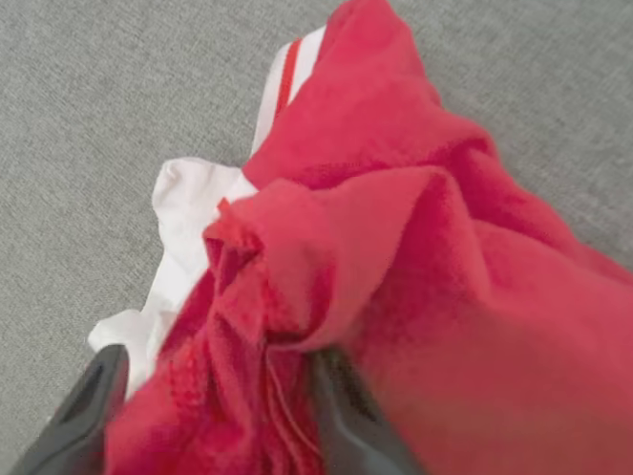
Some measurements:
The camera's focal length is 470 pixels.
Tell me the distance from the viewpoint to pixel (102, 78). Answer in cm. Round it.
roughly 17 centimeters
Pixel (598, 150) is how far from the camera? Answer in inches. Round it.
roughly 6 inches
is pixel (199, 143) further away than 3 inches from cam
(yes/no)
yes
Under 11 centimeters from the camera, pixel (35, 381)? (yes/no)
no
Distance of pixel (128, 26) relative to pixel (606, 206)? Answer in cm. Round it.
roughly 16 centimeters
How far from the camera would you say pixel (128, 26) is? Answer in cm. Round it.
roughly 17 centimeters
